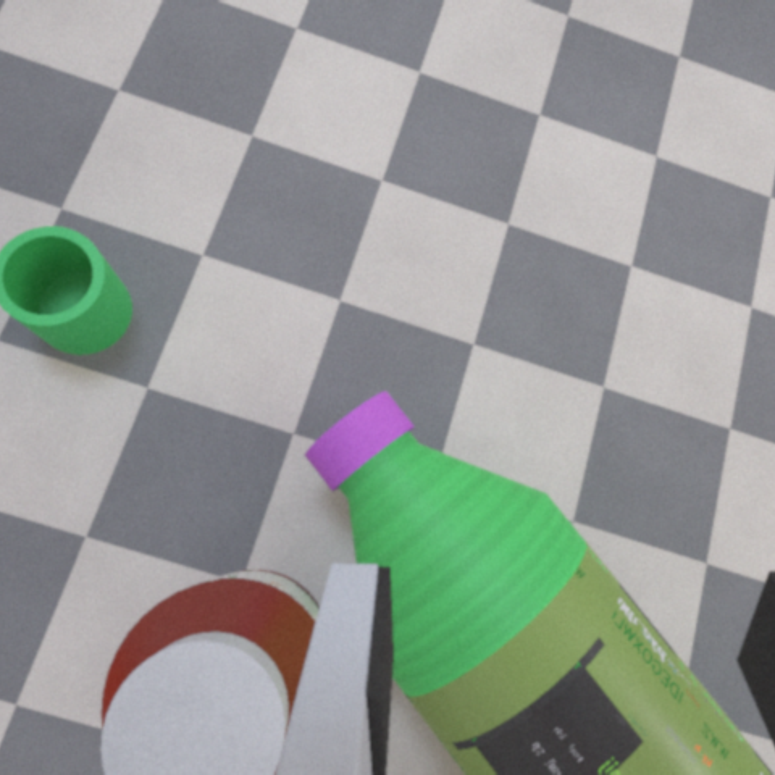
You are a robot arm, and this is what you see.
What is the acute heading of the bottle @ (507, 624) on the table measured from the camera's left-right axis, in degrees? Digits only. 52
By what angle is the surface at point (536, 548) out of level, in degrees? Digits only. 26
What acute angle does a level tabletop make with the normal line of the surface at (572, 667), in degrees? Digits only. 85
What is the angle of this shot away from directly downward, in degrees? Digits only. 14
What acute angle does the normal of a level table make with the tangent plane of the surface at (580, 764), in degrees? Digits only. 72
